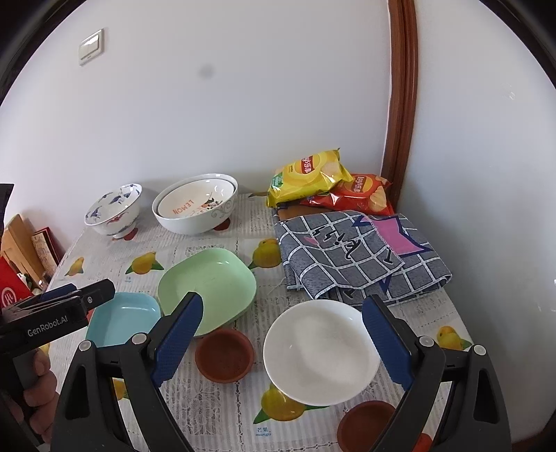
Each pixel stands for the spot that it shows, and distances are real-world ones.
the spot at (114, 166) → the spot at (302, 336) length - 24.7in
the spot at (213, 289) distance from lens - 12.5in
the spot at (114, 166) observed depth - 17.5in
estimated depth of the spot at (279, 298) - 12.0in
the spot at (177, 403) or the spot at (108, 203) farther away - the spot at (108, 203)
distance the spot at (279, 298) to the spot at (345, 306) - 4.2in
